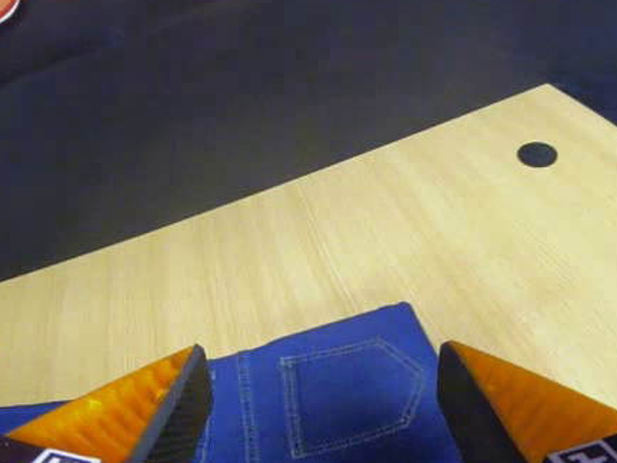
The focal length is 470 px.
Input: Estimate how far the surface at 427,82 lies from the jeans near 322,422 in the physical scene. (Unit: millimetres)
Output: about 452 mm
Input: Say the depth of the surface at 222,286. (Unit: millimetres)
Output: about 501 mm
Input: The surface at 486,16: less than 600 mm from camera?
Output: yes
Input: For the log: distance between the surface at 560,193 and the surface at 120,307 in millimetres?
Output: about 536 mm
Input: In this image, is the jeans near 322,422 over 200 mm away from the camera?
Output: yes
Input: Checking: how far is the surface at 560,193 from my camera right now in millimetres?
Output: about 464 mm
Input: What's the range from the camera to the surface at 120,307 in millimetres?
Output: about 513 mm
